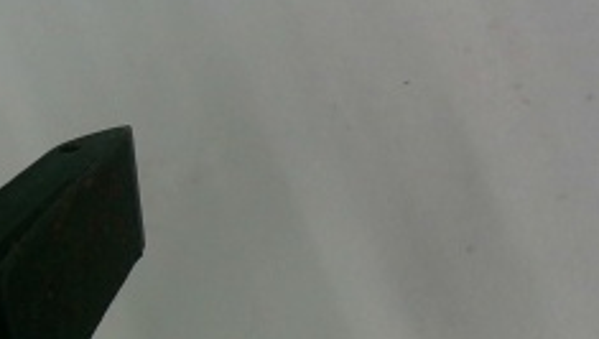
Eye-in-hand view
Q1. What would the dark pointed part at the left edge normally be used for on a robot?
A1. It would normally be used for gripping and holding objects.

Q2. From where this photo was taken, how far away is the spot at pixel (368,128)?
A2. 191 mm.

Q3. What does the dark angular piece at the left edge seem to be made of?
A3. It looks like hard plastic or painted metal.

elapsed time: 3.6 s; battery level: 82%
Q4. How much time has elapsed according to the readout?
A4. 3.6 s

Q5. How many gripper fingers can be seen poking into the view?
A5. Just one

